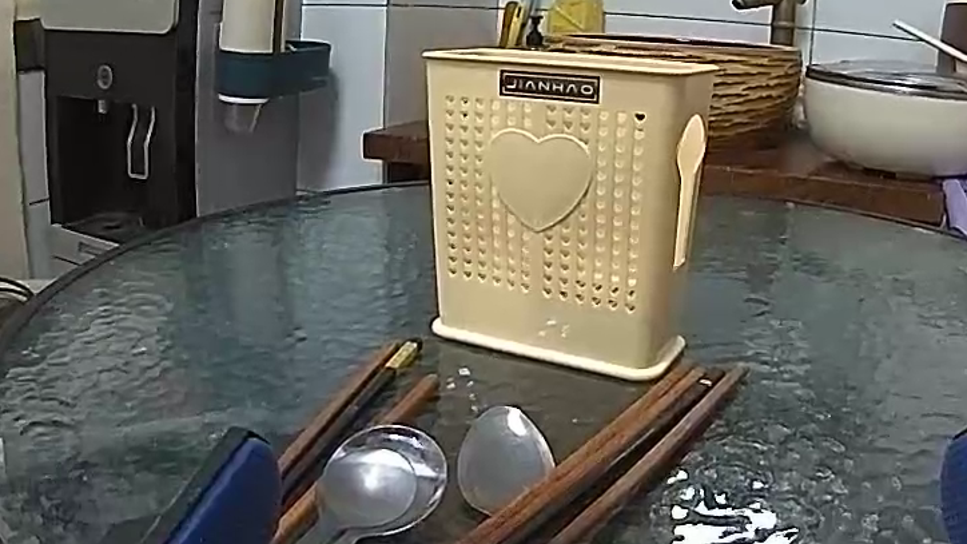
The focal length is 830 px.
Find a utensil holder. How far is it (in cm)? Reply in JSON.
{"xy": [565, 165], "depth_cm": 40.2}
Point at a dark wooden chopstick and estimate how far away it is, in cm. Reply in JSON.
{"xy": [580, 472], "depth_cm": 30.5}
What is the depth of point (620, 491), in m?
0.306
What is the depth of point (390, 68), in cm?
122.0
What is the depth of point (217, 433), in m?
0.328
